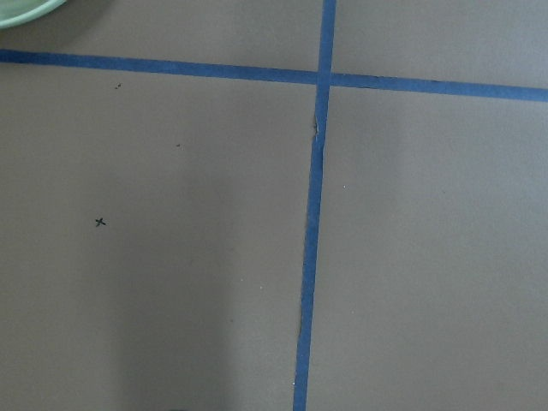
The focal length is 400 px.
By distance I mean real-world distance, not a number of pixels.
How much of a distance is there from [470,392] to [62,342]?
1.080 ft

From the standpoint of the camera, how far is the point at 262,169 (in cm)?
31.2

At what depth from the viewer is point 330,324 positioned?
31.6cm

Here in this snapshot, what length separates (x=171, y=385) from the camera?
31.5 cm

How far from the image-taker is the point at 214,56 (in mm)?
309

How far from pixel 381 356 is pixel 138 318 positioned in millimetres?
196

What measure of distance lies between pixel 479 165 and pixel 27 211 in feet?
1.175

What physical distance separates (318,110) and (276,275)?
0.135 metres

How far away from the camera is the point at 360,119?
0.312m

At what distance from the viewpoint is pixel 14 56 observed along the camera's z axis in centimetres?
30.6

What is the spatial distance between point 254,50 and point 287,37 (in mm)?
27

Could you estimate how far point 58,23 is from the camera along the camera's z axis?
0.306 metres

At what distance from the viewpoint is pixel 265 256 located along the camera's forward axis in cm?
31.4

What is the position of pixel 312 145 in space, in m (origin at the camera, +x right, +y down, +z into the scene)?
(0.029, -0.046, 0.312)

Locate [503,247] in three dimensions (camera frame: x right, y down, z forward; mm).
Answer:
(183, 35, 317)

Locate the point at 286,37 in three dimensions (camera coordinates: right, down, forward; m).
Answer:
(0.009, -0.131, 0.310)

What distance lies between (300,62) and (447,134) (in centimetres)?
12.9

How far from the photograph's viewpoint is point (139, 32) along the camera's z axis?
30.8cm
